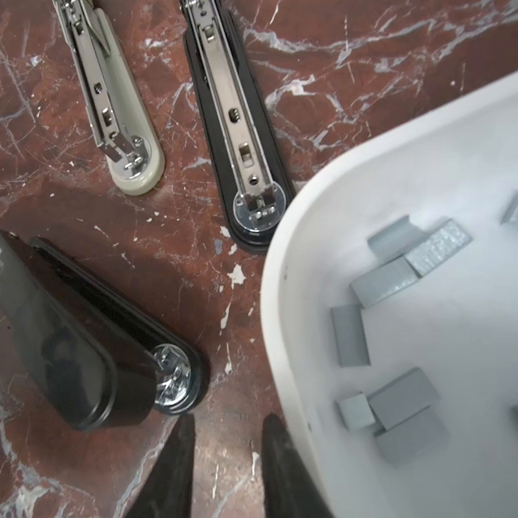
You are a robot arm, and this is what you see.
To reach the white bin at [273, 313], does the closed black stapler at [71, 341] need to go left or right, judging by the image?
A: left B: right
B
Should the gripper move up or down in the image if it needs to get away from the closed black stapler at [71, 341]?
A: up B: down
B
